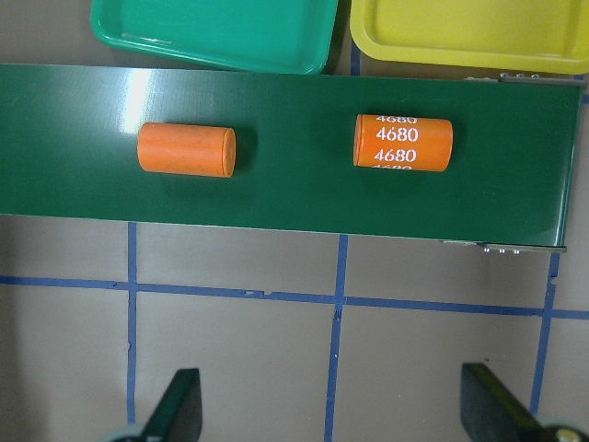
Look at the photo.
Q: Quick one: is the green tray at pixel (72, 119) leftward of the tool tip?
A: Yes.
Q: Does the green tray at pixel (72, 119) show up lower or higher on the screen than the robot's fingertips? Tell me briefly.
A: The green tray at pixel (72, 119) is higher in the camera image.
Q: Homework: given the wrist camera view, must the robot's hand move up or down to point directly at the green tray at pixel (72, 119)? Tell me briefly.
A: Should be up.
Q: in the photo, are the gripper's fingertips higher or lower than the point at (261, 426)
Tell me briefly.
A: In the photo, the gripper's fingertips appear higher than the point at (261, 426).
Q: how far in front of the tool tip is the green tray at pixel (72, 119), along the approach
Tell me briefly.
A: I'd say 27.2 centimetres.
